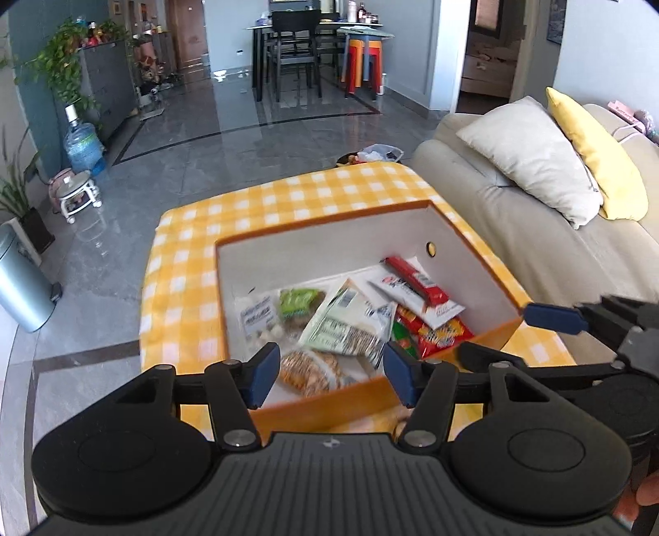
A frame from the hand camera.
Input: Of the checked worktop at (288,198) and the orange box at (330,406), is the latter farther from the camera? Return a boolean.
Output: false
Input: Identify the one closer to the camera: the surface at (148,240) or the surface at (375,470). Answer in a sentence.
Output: The surface at (375,470) is closer to the camera.
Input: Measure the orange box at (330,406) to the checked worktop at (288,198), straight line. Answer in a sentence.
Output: My estimate is 449 mm.
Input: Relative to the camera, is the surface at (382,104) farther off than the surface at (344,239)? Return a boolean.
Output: true
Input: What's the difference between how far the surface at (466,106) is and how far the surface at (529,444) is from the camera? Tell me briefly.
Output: 2396 mm.
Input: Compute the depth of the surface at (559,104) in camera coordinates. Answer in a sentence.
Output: The surface at (559,104) sits about 601 mm away.
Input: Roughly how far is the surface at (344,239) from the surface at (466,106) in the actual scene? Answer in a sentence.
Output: I'd say 2884 mm.
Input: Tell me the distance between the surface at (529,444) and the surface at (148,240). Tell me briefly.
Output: Somewhere around 1381 mm.
